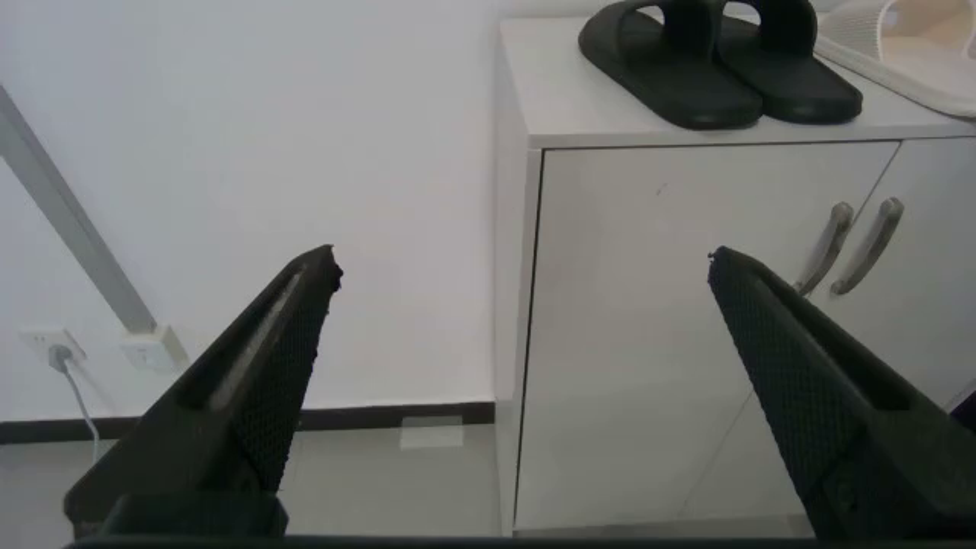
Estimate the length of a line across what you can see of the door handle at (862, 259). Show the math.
Actual size: about 8.4 cm
Endpoints: (841, 295), (899, 201)
Size in the image = sqrt((899 - 841)^2 + (295 - 201)^2) = 110 px
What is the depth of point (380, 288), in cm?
71.0
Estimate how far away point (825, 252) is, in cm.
36.2
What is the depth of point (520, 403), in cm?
47.4
